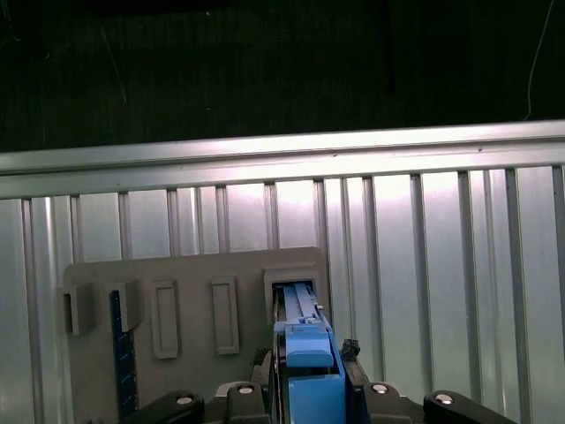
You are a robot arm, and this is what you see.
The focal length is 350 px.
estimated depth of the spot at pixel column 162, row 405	10 centimetres
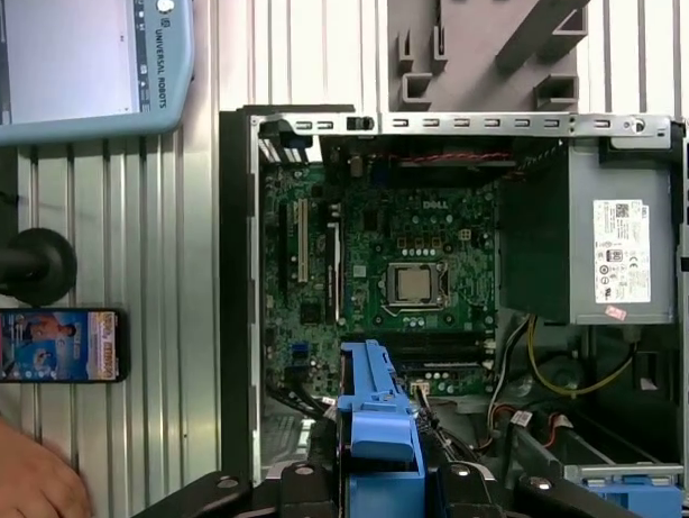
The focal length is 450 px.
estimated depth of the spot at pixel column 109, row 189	49 centimetres
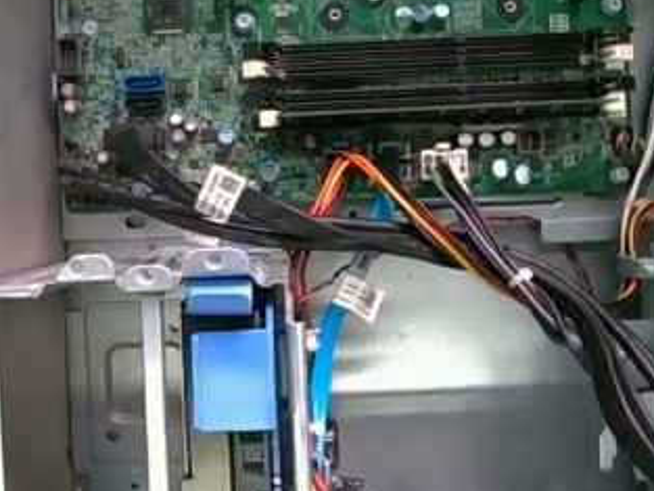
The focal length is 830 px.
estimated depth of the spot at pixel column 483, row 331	38 centimetres
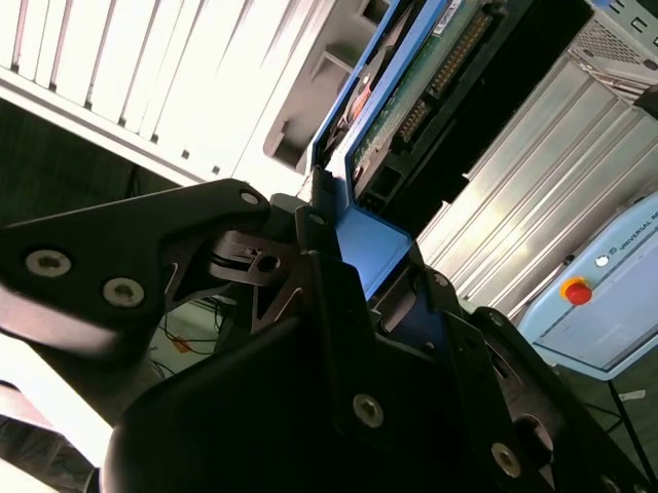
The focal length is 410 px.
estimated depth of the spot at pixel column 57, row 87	46 centimetres
